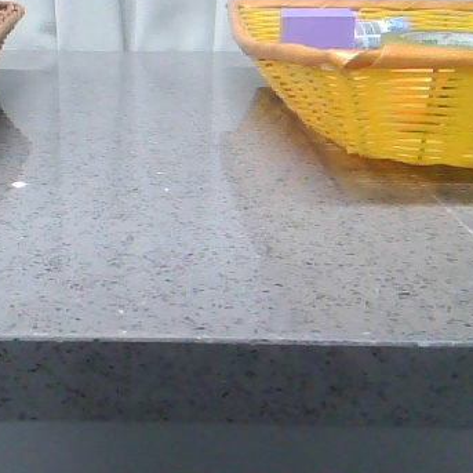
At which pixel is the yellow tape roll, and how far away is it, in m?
(439, 39), 0.574 m
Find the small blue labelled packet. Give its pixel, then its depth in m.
(366, 35), 0.640 m
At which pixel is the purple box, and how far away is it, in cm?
(320, 26), 56.8 cm
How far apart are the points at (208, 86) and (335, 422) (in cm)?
66.4
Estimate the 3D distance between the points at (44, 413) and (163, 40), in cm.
65.5
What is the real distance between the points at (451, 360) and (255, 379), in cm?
7.2
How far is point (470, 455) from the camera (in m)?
0.294
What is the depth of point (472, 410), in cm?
25.8
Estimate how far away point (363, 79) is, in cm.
33.3
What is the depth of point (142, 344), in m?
0.252
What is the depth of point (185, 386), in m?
0.257
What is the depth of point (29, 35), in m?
0.833
